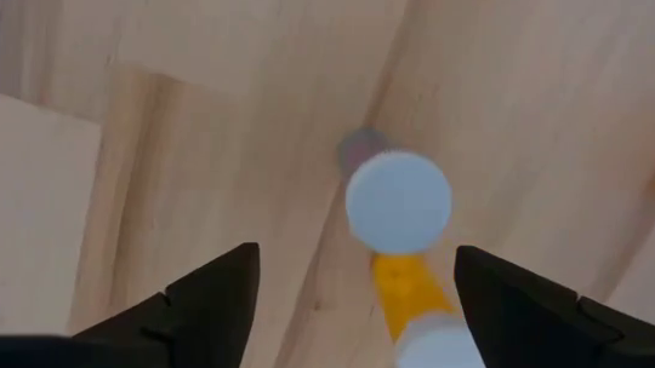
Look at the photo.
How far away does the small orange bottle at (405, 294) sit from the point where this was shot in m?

0.131 metres

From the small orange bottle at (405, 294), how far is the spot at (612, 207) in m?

0.109 metres

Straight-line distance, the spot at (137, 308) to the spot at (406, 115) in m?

0.116 metres

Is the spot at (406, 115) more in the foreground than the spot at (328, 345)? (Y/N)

Y

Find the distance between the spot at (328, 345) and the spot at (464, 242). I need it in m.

0.078 metres

